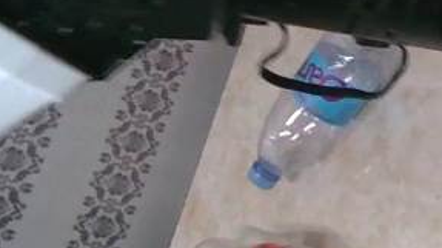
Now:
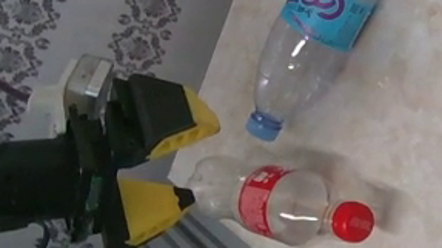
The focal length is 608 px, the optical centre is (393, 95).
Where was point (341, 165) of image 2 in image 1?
[332, 238]
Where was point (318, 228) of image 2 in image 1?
out of view
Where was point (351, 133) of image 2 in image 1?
[340, 208]
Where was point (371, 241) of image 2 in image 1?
out of view
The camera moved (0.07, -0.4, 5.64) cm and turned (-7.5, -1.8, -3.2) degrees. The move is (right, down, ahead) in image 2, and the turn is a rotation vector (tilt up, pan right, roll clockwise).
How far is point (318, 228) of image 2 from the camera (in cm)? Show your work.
Same point in image 1: out of view, so can't triangulate
Depth: about 49.3 cm
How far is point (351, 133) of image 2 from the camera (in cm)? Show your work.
Same point in image 1: (340, 208)
Lens distortion: small
Corrected for the turn = (340, 208) rotated by (7.5, 1.8, 3.2) degrees = (356, 125)
Disparity in y = 125 - 133 = -8 px, too small to triangulate
Depth: about 53.6 cm
